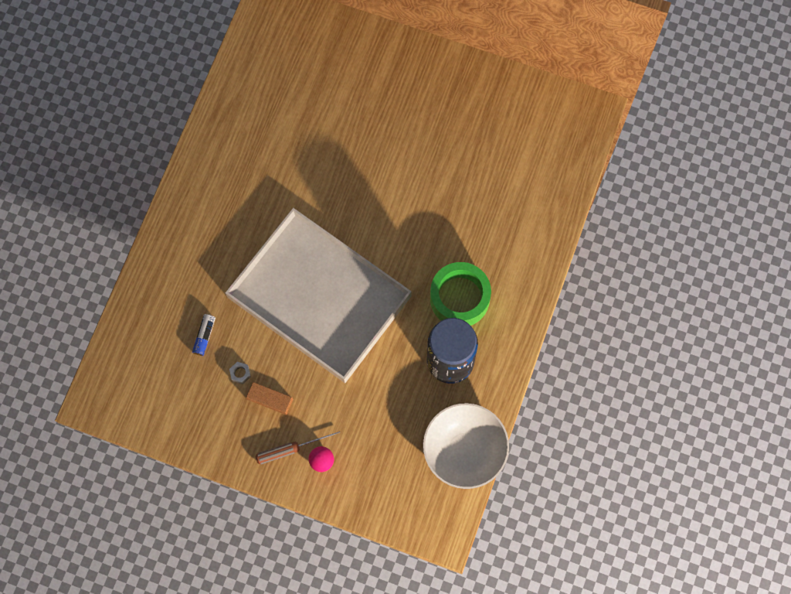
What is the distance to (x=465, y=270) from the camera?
2272 mm

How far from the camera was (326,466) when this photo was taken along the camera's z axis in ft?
7.212

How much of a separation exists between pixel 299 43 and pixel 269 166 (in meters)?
0.247

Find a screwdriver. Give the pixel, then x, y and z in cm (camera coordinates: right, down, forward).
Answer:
(283, 451), at (-18.9, 25.9, 222.1)

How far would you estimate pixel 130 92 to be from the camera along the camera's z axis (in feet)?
10.112

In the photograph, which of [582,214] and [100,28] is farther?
[100,28]

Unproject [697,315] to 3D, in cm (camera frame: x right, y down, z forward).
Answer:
(67.0, 4.0, 292.3)

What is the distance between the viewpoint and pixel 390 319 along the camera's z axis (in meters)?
2.268

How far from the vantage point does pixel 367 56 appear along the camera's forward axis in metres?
2.433

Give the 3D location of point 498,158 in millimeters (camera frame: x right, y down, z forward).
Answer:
(186, -248, 2377)

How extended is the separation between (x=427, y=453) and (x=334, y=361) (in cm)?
23.3

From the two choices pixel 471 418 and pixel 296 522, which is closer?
pixel 471 418

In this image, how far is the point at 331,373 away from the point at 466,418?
24.4 cm

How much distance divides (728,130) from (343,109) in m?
1.070

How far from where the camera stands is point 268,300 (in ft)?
7.573

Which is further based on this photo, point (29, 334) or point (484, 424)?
point (29, 334)

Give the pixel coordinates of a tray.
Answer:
(319,295)

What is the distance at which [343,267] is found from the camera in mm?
2322

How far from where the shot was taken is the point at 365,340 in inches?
90.03
